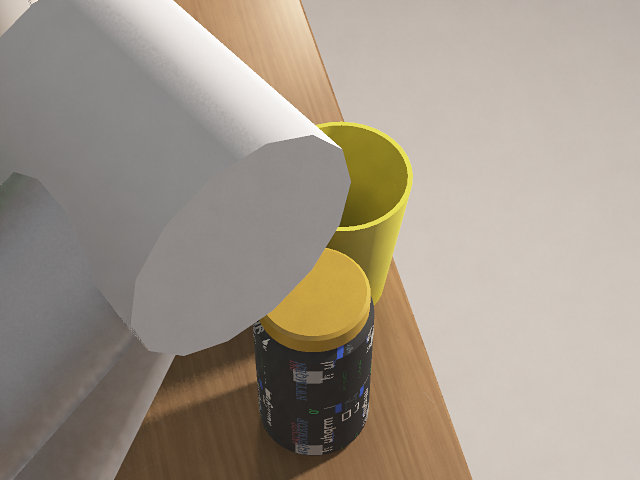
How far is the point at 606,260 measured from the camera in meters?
1.701

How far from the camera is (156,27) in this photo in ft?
1.388

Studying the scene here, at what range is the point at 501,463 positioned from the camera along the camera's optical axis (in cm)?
151.6

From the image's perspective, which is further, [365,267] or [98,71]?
[365,267]

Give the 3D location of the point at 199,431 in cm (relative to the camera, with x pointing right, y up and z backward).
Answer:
(-7.5, -11.9, -78.2)

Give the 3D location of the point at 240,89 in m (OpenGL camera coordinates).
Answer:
(-0.026, 0.049, -0.409)

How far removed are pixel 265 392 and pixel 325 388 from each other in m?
0.047

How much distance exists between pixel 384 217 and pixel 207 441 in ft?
0.586

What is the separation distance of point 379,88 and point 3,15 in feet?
3.430

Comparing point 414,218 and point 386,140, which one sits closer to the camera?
point 386,140

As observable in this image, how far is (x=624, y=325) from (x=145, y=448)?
0.999m

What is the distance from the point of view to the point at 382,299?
2.763ft

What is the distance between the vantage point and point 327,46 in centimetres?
195.0

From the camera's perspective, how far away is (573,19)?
1987 mm

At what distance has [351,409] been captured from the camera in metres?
0.737

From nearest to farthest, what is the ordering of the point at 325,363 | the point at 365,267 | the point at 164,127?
the point at 164,127 → the point at 325,363 → the point at 365,267

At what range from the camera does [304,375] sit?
691 mm
